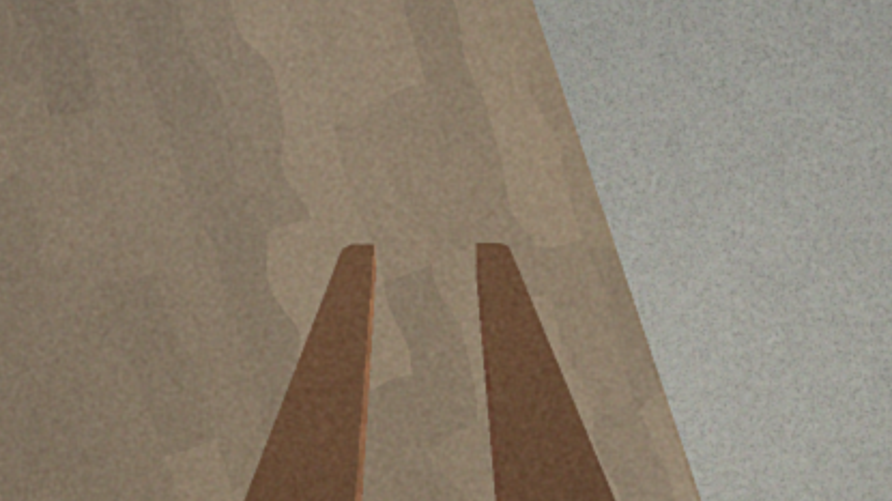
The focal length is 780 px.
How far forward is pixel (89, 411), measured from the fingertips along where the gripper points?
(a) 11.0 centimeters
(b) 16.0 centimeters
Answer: (a)
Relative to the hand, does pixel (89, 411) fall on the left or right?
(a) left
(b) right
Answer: (a)
